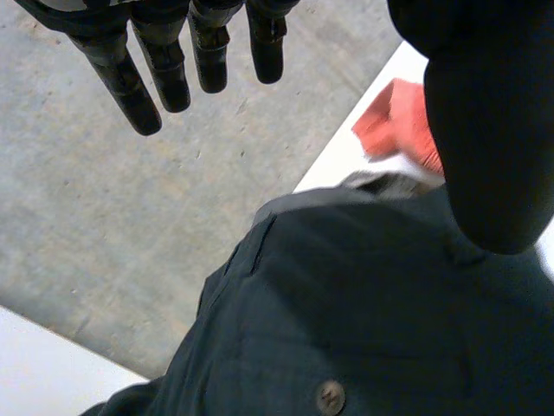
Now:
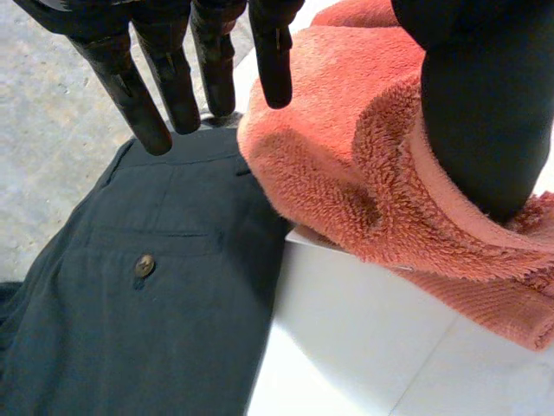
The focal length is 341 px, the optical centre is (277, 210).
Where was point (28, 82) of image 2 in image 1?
[148, 161]
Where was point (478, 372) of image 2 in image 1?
out of view
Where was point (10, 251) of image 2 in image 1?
[126, 330]
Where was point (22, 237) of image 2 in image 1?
[138, 315]
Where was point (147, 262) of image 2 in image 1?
[333, 393]
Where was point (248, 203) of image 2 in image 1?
[497, 313]
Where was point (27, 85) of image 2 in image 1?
[146, 164]
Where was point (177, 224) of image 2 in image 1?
[372, 337]
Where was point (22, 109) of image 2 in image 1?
[141, 187]
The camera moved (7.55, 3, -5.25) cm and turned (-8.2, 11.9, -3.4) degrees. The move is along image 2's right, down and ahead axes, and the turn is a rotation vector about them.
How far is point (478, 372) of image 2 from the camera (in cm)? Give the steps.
Match in image 1: out of view, so can't triangulate
Estimated depth ≈ 11.1 cm
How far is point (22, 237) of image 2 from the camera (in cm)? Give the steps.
Match in image 1: (138, 315)
Lens distortion: small
Without the rotation = (138, 315) rotated by (8.2, -11.9, 3.4) degrees = (48, 261)
Disparity in x = 48 - 22 = 26 px
Pixels from centre = 48 - 277 = -229 px
Depth = (focal length × move right - pixels from centre × move ahead) / disparity = (341 × 7.55 - (-229) × (-5.25)) / 26 = (2574.55 - 1202.25) / 26 = 1372.3 / 26 = 52.8 cm
